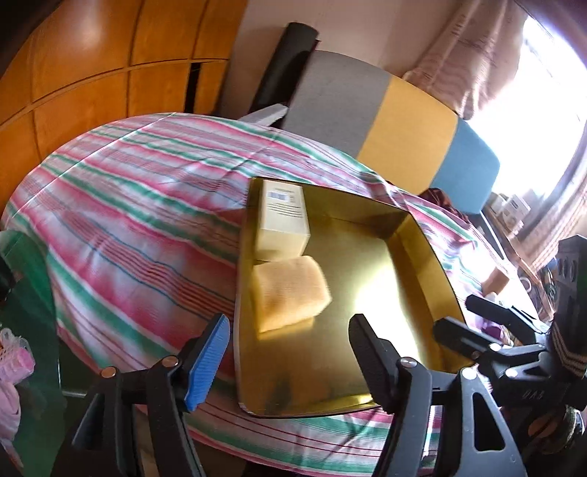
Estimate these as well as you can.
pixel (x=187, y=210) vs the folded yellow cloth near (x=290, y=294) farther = Pixel (x=187, y=210).
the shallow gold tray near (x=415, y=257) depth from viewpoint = 31.7 cm.
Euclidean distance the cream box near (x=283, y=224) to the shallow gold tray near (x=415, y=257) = 22.7 cm.
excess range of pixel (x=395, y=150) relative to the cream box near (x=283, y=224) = 59.7 cm.
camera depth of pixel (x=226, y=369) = 16.9 cm.
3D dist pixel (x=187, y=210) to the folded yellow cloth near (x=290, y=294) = 18.4 cm.
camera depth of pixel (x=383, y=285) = 28.2 cm.
